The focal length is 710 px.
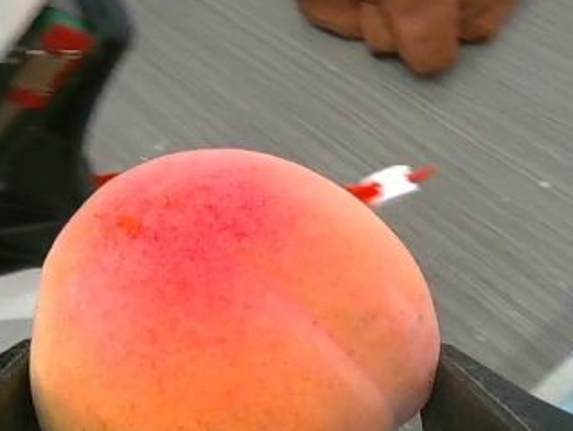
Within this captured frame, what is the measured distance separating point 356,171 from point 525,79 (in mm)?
147

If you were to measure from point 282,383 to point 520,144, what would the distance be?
16.95 inches

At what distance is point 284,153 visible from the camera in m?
0.516

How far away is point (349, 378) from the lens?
0.368 ft

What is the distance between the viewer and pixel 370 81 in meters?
0.549

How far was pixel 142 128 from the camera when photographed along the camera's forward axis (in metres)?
0.546

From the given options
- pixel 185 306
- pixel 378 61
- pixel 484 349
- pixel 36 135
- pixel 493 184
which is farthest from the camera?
pixel 378 61

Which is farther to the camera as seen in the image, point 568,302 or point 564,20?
point 564,20

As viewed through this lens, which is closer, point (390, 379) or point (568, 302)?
point (390, 379)

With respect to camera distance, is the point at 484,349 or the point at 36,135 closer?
the point at 36,135

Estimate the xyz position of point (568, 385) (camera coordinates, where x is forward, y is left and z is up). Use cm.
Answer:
(31.2, -12.4, -7.5)

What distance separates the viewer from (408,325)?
122mm

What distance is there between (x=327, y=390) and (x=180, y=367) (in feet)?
0.077

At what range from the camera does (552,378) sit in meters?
0.316

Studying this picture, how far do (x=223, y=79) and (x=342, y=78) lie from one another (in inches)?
3.67

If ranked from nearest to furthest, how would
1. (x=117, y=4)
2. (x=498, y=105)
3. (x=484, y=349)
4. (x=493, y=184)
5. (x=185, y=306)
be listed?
(x=185, y=306), (x=117, y=4), (x=484, y=349), (x=493, y=184), (x=498, y=105)

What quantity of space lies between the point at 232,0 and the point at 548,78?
267 mm

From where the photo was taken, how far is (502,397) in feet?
0.360

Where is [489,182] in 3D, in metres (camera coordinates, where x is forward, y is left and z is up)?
(0.483, -0.135, 0.021)

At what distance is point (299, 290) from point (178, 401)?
0.026m

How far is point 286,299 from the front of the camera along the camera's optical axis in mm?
111

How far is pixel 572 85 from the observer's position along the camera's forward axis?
52.8cm

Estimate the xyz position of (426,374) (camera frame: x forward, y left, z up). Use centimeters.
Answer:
(12.5, -2.5, -2.8)
